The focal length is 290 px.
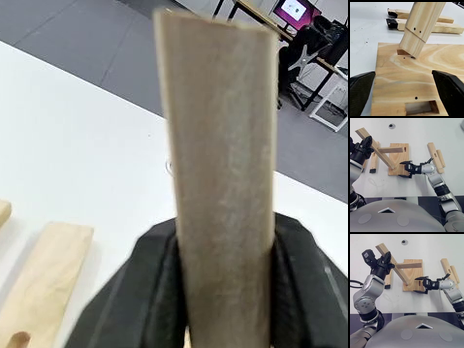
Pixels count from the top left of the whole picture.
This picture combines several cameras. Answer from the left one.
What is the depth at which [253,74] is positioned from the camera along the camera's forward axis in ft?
0.208

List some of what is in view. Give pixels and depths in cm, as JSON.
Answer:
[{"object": "leg", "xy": [224, 233], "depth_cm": 6.5}]

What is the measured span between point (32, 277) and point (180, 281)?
0.202 m

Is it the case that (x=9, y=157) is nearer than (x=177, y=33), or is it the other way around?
(x=177, y=33)

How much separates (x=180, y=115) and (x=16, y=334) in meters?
0.204

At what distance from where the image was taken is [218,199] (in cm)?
6.5

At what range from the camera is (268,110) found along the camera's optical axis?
0.215 ft

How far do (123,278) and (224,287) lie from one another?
0.94 inches

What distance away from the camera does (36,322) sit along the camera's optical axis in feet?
0.671

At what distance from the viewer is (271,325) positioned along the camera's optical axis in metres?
0.070

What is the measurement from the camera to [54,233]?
27.1 centimetres

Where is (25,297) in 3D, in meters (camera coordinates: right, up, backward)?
(-0.107, -0.090, -0.218)

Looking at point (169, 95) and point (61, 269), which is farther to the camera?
point (61, 269)

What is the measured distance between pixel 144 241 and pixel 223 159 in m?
0.028

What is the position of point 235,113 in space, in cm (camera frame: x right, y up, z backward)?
(1.3, 1.3, -6.4)

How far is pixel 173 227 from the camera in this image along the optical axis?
7.8 cm

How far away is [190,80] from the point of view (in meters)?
0.064

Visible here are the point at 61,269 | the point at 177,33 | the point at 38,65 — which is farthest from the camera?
the point at 38,65
